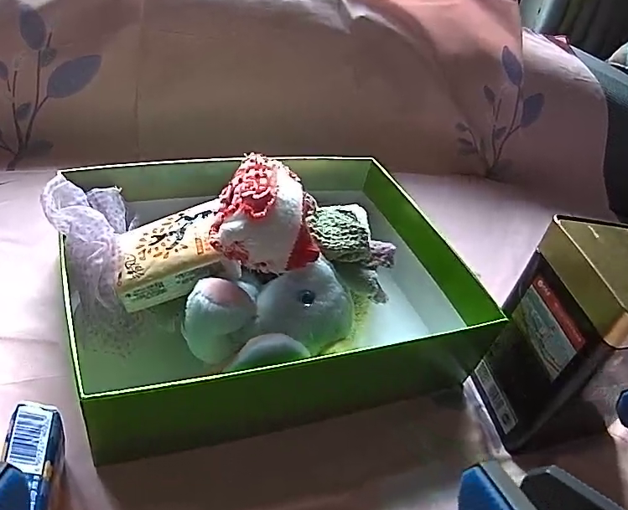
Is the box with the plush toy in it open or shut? Open
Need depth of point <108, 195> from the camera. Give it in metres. ~0.327 m
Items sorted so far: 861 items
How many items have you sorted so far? I have sorted 861 items so far.
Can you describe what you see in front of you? An open box holding a plush toy, a yellowish packet and some bunched fabric sits on a pink covered surface, with a dark and gold container to its right and a small blue packet at the lower left.
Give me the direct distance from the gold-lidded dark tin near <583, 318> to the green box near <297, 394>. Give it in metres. ~0.178 m
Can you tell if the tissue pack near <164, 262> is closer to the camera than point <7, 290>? yep
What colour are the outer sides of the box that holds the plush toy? Green
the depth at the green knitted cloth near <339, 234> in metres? ~0.311 m
